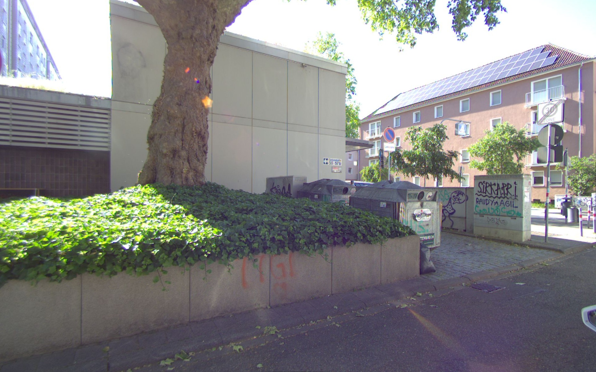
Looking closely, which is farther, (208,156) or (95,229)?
(208,156)

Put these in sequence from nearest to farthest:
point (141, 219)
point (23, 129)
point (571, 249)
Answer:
point (141, 219) < point (571, 249) < point (23, 129)

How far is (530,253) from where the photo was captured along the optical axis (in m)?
7.31

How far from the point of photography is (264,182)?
11126 mm

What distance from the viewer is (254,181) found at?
42.1 feet

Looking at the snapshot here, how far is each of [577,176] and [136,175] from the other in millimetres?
30226

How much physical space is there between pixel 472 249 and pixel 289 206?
201 inches

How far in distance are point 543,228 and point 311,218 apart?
10.0 meters

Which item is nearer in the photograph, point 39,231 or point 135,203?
point 39,231

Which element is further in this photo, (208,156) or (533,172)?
(533,172)

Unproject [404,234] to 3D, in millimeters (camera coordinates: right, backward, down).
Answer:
(1854, -5287, 815)

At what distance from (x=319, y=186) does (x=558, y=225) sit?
10065 millimetres

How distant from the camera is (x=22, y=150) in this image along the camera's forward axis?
980cm

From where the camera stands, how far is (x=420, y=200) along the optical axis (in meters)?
6.40

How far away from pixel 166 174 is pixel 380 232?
4.65 metres

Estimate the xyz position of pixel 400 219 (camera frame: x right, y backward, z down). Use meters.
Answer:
(2.04, -6.07, 0.64)

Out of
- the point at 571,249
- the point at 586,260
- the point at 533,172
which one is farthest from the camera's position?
the point at 533,172

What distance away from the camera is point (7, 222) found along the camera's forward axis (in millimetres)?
3265

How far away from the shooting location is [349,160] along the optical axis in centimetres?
6412

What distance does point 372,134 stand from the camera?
1848 inches

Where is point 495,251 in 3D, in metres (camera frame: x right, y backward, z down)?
(4.81, -7.40, 1.52)

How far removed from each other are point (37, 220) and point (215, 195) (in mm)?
3022

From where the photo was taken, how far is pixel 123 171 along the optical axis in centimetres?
1040
